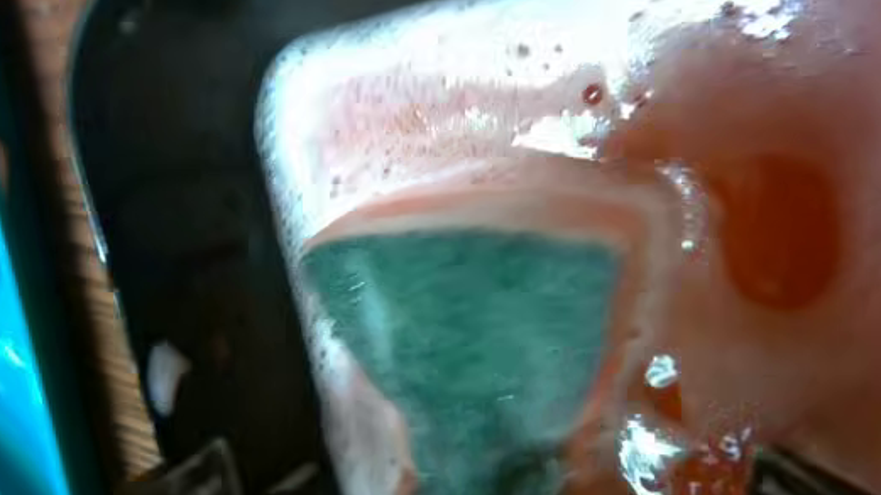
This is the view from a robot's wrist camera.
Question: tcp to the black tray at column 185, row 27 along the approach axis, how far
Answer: 2 centimetres

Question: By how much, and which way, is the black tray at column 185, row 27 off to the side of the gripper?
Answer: 5 centimetres left

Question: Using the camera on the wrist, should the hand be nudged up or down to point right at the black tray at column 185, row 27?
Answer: up

